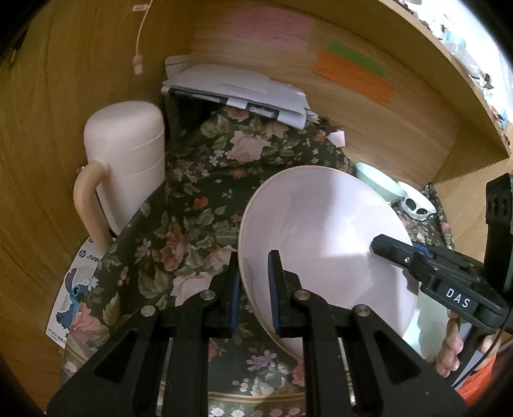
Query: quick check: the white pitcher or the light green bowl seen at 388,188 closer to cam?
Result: The white pitcher.
